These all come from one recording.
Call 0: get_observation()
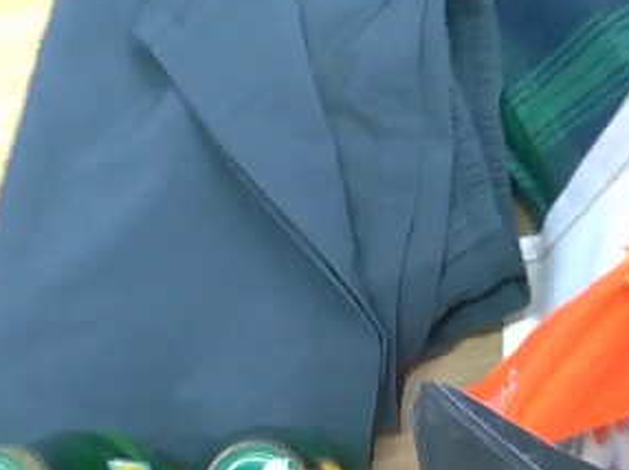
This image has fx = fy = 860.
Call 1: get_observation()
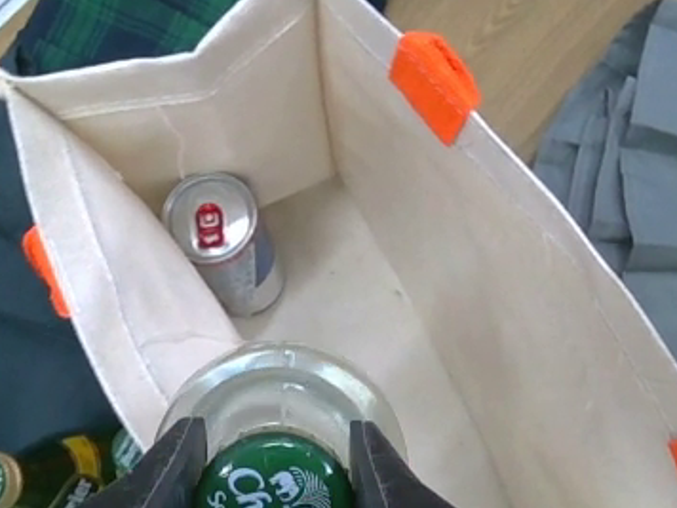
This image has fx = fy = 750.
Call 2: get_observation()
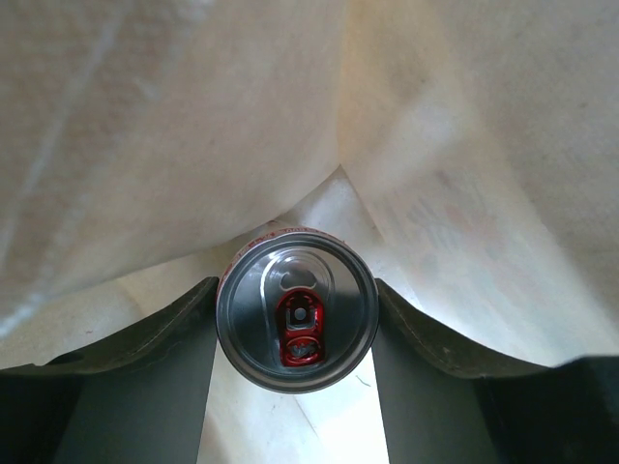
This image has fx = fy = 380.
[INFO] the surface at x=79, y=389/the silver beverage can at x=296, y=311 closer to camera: surface at x=79, y=389
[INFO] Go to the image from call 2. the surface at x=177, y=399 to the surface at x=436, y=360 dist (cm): 6.2
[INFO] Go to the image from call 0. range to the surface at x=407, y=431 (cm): 40.3
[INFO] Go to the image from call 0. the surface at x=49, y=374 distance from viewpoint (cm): 38.2
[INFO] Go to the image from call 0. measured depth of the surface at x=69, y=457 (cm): 26.3
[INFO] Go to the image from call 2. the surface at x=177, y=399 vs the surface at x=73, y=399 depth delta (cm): 3.9
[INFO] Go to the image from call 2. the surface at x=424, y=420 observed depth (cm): 7.0
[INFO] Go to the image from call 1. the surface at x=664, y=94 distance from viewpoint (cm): 49.0
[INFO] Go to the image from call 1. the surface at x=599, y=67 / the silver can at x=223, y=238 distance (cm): 31.9
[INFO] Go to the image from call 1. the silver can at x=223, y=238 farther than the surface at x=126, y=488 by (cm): 30.0
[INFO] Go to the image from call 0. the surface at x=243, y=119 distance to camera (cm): 40.8
